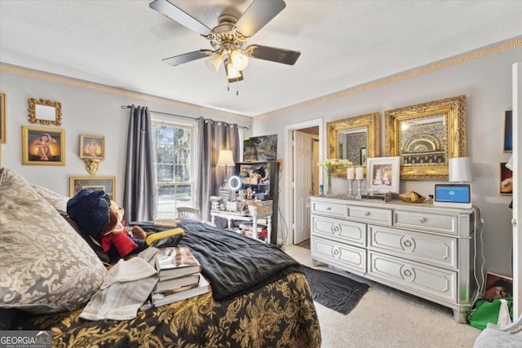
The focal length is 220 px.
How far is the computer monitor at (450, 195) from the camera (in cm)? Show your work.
Edges: (433, 194), (470, 196)
Actual size ≈ 34.2 cm
Size in pixels = √((470 − 433)² + (196 − 194)²) = 37 px
Depth = focal length × actual size ÷ size in pixels = 220 × 34.2 ÷ 37 = 203.4 cm
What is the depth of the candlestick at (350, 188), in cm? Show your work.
Edges: (350, 179), (350, 196)
Actual size ≈ 23.7 cm
Size in pixels = 196 − 179 = 17 px
Depth = focal length × actual size ÷ size in pixels = 220 × 23.7 ÷ 17 = 306.7 cm
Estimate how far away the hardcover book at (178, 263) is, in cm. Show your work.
Edges: (155, 264), (200, 264)
Actual size ≈ 21.7 cm
Size in pixels = 200 − 155 = 45 px
Depth = focal length × actual size ÷ size in pixels = 220 × 21.7 ÷ 45 = 106.1 cm
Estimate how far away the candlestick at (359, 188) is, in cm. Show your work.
Edges: (359, 179), (359, 199)
Actual size ≈ 24.8 cm
Size in pixels = 199 − 179 = 20 px
Depth = focal length × actual size ÷ size in pixels = 220 × 24.8 ÷ 20 = 272.8 cm
